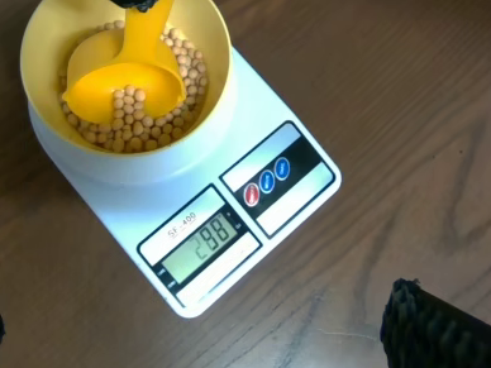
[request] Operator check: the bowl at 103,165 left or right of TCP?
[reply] left
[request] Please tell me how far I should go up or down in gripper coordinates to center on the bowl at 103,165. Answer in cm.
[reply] You'd move 2.9 centimeters down.
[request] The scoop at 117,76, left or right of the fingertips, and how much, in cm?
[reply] 4.4 centimeters to the left, roughly.
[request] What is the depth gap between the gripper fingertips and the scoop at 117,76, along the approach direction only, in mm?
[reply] Around 167 millimeters to go.
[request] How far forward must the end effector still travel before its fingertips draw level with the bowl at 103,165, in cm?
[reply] About 13.8 centimeters.
